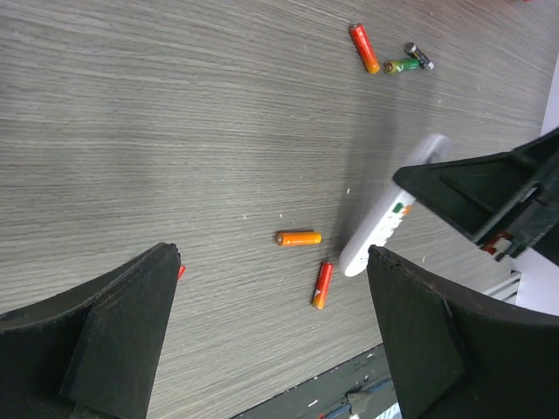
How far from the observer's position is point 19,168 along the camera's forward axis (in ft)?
0.543

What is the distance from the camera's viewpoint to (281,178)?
0.878ft

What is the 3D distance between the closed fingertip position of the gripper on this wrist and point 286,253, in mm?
139

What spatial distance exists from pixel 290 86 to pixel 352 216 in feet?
0.454

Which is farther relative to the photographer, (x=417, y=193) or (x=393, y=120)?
(x=393, y=120)

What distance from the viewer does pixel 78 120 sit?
17.6 centimetres

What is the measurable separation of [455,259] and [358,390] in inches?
9.29

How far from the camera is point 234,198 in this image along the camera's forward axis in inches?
9.63

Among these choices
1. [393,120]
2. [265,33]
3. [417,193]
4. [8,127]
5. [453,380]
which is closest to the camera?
[453,380]

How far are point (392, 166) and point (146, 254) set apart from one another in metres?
0.287

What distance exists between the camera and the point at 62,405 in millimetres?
72

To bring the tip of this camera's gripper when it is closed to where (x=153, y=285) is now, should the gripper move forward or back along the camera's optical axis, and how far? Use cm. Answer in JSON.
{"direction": "back", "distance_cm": 3.0}

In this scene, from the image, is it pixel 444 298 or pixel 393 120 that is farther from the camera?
pixel 393 120

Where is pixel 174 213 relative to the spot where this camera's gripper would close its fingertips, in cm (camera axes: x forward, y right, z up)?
(7.0, -6.4, 1.7)

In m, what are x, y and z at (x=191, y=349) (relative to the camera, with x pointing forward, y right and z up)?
(0.248, -0.064, -0.100)

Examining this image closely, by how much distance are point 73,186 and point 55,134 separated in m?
0.027

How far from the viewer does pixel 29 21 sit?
0.157 m

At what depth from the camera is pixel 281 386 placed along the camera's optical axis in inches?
12.46

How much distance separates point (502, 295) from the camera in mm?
668

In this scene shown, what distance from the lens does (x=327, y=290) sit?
314mm

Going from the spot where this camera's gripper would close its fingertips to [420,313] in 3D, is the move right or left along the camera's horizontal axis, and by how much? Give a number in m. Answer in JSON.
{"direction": "right", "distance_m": 0.042}

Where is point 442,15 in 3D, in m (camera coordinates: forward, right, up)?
(0.356, 0.170, 0.206)

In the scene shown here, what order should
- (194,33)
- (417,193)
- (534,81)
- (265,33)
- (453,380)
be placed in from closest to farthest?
1. (453,380)
2. (194,33)
3. (265,33)
4. (417,193)
5. (534,81)

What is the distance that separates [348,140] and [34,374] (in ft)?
0.921

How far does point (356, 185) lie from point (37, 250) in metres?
0.252

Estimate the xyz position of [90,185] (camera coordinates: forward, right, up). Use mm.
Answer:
(186, -104, 14)

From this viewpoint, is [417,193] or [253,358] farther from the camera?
[253,358]
